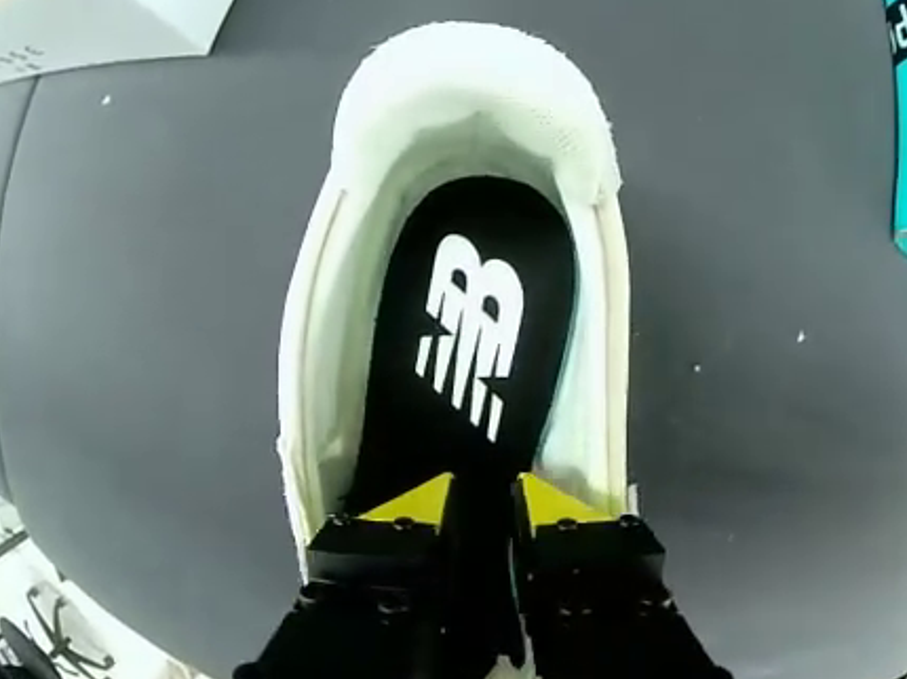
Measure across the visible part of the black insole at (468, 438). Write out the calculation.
True size ≈ 5.1 cm
Opposite edges: (365, 423), (536, 448)
Size in the image = √((536 - 365)² + (448 - 423)²) = 173 px
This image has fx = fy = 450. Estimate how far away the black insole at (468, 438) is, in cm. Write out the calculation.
Depth = focal length × true size / size in the image = 450 × 5.1 / 173 = 13.3 cm
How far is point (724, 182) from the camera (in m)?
0.170
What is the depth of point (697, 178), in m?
0.170
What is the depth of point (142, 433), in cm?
18.1
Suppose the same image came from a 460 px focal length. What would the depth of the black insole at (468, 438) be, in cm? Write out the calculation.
Depth = focal length × true size / size in the image = 460 × 5.1 / 173 = 13.6 cm
